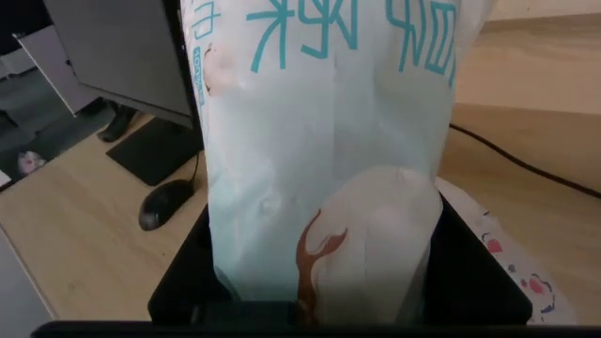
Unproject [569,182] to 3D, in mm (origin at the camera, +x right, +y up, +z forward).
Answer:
(249, -11, 276)

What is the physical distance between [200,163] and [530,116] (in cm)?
43.7

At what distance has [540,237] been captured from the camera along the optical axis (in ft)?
0.846

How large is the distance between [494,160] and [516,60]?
0.107 metres

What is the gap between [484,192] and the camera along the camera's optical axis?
30.4 centimetres

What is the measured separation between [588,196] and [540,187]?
0.110 ft

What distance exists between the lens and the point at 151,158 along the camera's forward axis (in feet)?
1.657

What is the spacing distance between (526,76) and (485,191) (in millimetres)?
135

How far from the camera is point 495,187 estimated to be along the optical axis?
0.303m

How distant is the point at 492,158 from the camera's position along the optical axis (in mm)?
327

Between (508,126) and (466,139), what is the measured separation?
4.6 cm

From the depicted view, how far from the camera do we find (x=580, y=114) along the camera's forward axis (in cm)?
32.1

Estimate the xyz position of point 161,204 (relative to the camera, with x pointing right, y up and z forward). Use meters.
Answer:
(-0.173, -0.043, 0.392)

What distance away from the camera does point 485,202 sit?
29.7 cm

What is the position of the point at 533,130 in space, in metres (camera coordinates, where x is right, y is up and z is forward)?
(0.257, 0.044, 0.328)

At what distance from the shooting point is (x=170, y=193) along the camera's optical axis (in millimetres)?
410

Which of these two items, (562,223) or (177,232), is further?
(177,232)

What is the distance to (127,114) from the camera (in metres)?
0.697

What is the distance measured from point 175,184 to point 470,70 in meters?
0.402
